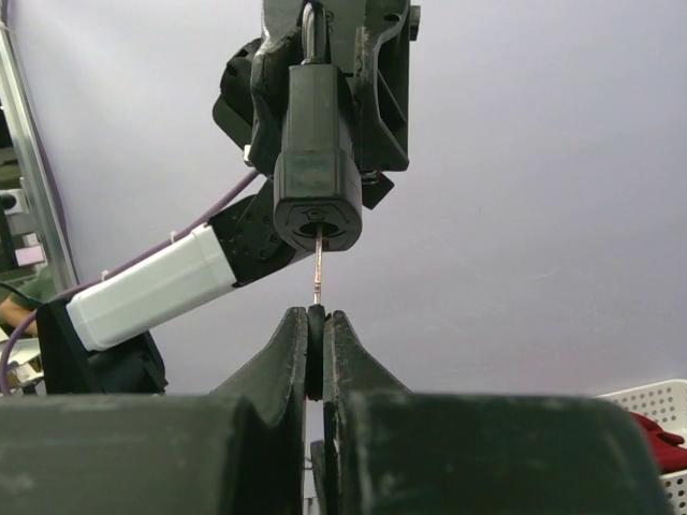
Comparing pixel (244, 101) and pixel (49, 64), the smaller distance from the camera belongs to pixel (244, 101).
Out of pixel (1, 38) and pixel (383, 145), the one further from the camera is pixel (1, 38).
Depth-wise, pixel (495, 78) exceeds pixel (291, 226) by 54.9 centimeters.
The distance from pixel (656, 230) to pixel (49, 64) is 95.2 centimeters.
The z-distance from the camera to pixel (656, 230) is 73.3 centimeters.
